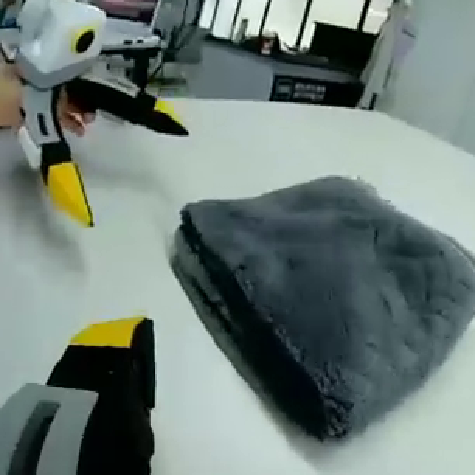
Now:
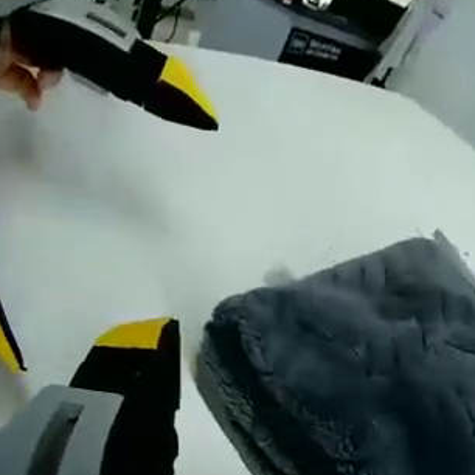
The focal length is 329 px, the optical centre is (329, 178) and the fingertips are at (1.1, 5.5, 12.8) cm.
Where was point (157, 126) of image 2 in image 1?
[155, 138]
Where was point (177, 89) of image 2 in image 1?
[164, 113]
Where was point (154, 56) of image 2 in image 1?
[149, 98]
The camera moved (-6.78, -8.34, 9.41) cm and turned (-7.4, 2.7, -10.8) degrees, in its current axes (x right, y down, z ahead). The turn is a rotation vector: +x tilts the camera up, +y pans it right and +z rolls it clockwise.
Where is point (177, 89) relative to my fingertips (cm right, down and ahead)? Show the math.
In image 1: (164, 113)
Lens distortion: too large to triangulate
Depth ≈ 16.5 cm
Right of the camera ≈ -8.5 cm
Down from the camera ≈ -5.0 cm
Offset = (right, down, depth) - fingertips = (-8.5, -5.0, 16.5) - (1.1, 5.5, 12.8) = (-9.6, -10.5, 3.7) cm
Would the fingertips close on that exact spot? no
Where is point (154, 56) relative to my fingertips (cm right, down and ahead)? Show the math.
In image 1: (149, 98)
Lens distortion: too large to triangulate
Depth ≈ 15.7 cm
Right of the camera ≈ -9.9 cm
Down from the camera ≈ -6.9 cm
Offset = (right, down, depth) - fingertips = (-9.9, -6.9, 15.7) - (1.1, 5.5, 12.8) = (-11.0, -12.4, 2.9) cm
Would the fingertips close on that exact spot? no
